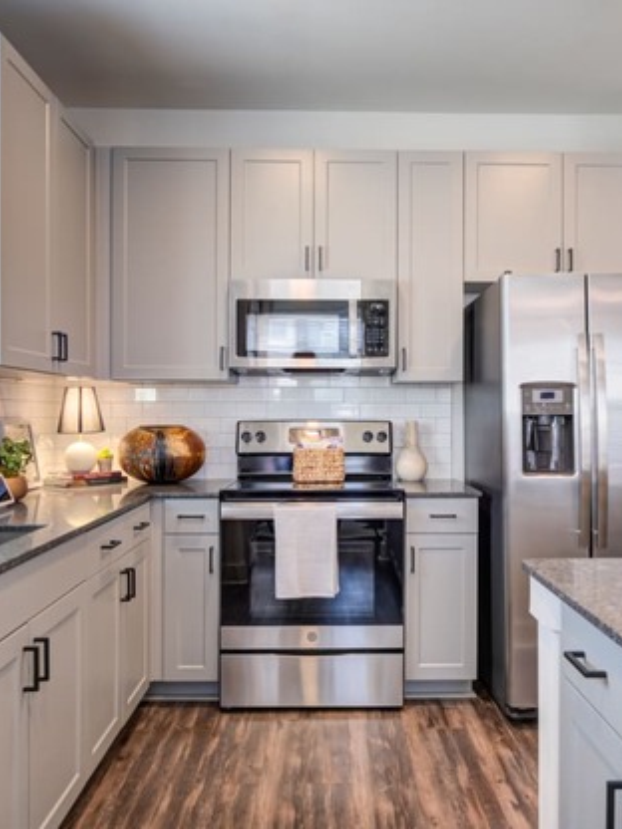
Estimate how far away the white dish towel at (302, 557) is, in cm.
262.1
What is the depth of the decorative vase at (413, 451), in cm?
310.9
